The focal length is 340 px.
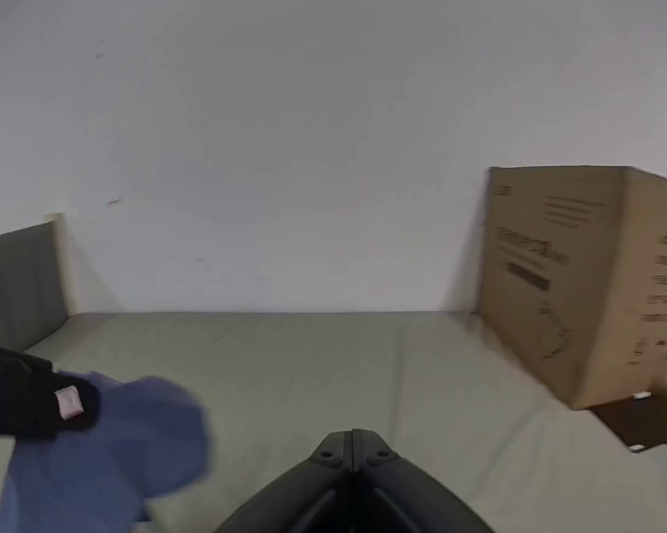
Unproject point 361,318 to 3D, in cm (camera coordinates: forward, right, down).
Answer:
(107.0, 8.9, 16.3)

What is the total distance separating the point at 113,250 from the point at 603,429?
1485 millimetres

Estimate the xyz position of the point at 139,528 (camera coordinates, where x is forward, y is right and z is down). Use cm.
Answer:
(32.5, -27.4, 35.0)

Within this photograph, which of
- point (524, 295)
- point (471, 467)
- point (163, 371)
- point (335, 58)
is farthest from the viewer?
point (335, 58)

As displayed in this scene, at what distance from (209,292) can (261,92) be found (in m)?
0.665

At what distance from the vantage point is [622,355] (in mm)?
527

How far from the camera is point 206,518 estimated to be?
36.1 cm

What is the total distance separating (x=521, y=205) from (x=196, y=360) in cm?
96.6

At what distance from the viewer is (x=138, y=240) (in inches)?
41.52

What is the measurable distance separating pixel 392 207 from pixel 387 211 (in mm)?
20

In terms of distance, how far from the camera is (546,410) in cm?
56.6

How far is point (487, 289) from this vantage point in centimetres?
106.5

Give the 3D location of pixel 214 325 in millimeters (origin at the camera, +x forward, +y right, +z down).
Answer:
(1009, -370, 178)

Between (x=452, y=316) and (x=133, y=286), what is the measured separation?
111.7 cm

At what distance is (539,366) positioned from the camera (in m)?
0.723

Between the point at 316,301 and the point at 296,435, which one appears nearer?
the point at 296,435

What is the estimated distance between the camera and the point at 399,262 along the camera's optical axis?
109.8 centimetres

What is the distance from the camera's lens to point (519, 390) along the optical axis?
648 millimetres

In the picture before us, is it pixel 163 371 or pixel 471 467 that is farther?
pixel 163 371

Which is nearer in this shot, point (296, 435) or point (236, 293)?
point (296, 435)

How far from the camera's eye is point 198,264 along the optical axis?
108.2cm

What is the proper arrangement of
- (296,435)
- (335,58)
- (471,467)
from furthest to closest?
(335,58) → (296,435) → (471,467)

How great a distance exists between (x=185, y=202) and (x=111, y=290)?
1.462 feet
